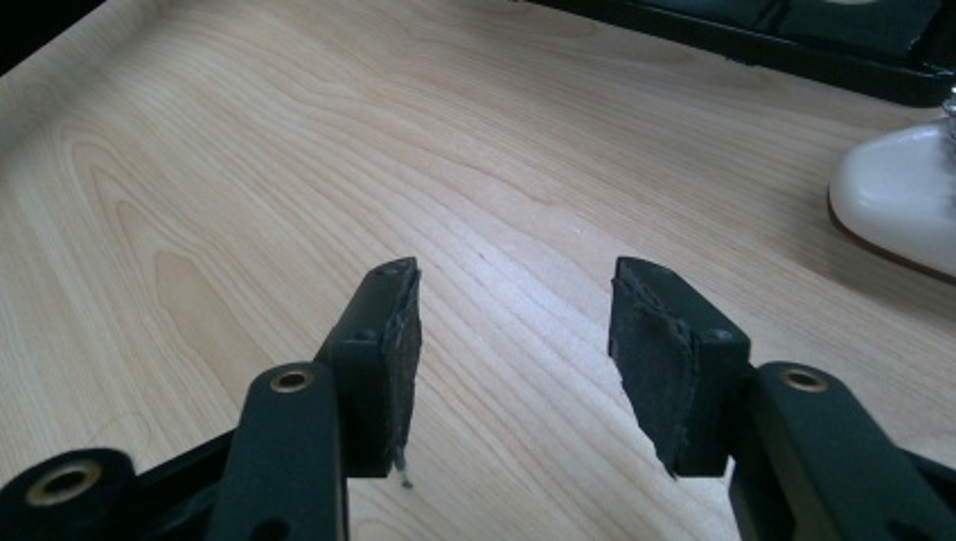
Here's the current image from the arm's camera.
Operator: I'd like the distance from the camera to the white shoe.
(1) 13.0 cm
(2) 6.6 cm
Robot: (1) 13.0 cm
